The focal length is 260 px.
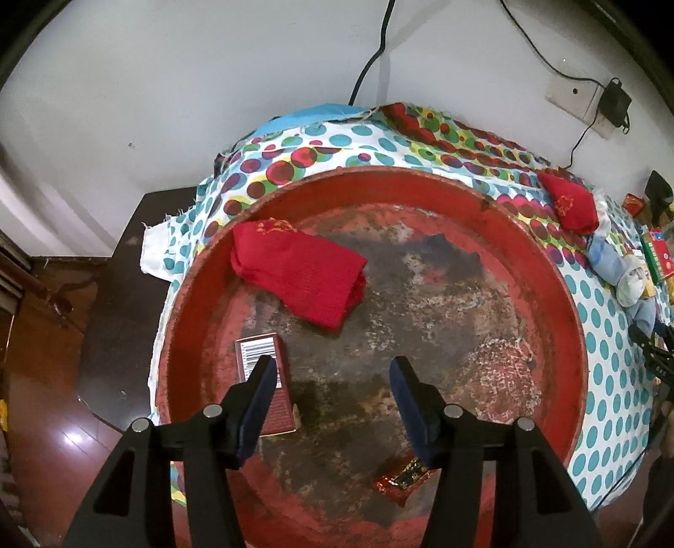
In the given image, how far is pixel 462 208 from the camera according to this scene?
8.30 inches

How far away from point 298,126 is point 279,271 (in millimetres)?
208

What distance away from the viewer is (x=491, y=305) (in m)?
0.191

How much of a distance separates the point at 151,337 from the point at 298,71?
448 mm

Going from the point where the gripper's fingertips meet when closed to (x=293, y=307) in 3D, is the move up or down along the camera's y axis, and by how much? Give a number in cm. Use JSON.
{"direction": "up", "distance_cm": 2.4}

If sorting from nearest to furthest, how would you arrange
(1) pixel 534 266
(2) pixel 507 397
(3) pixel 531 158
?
(2) pixel 507 397
(1) pixel 534 266
(3) pixel 531 158

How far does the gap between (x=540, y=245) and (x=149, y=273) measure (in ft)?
1.775

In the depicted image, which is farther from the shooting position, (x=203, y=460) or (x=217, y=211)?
(x=217, y=211)

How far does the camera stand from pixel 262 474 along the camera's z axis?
141 millimetres

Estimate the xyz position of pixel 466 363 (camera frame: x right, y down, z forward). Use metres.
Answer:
(0.102, 0.056, 0.173)

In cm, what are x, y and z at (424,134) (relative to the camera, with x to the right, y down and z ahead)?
(12.4, -21.0, 28.7)

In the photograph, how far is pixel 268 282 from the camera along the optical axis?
156 millimetres

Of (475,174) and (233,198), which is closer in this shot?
(233,198)

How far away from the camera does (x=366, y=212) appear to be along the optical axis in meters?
0.231

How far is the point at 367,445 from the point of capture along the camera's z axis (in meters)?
0.151

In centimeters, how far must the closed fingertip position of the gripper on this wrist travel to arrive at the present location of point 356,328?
5.9

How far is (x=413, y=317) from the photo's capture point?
0.189m

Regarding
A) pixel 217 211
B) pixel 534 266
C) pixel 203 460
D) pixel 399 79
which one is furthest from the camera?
pixel 399 79

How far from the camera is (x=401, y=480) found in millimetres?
124

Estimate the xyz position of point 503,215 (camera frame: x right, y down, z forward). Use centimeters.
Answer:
(15.2, -6.6, 18.7)

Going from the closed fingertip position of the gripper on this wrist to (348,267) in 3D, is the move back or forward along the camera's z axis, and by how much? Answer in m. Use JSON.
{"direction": "forward", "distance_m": 0.026}

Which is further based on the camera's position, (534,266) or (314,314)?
(534,266)

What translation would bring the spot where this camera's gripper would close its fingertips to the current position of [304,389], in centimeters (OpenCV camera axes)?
(-1.9, 3.4, 3.8)

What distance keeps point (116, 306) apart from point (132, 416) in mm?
203

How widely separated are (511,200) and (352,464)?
31.7cm

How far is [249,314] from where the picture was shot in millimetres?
192

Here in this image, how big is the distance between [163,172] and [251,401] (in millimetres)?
567
